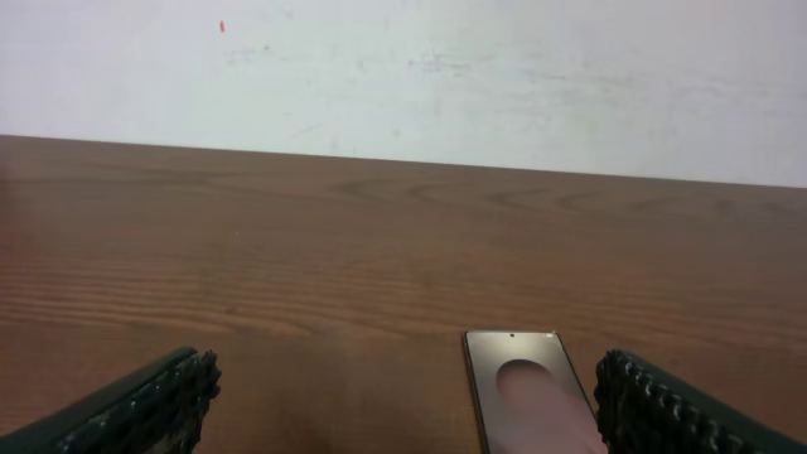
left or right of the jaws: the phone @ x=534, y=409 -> Pretty sure it's right.
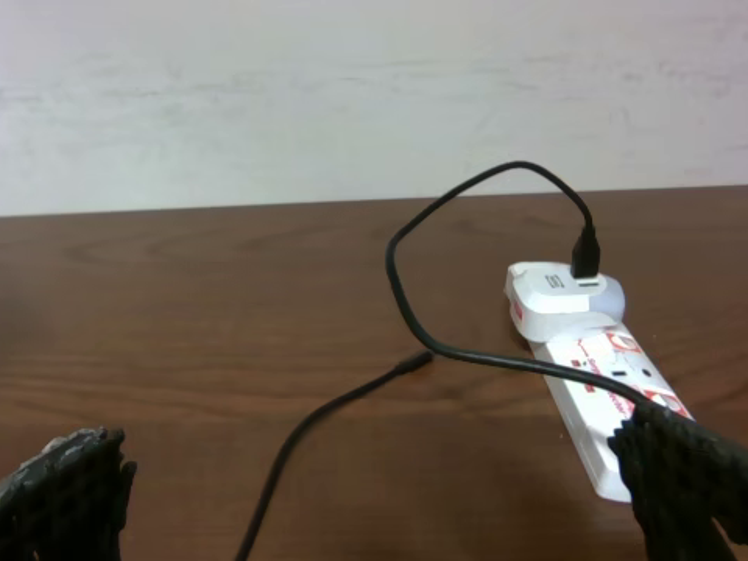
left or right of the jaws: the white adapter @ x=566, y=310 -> Pretty sure it's right.
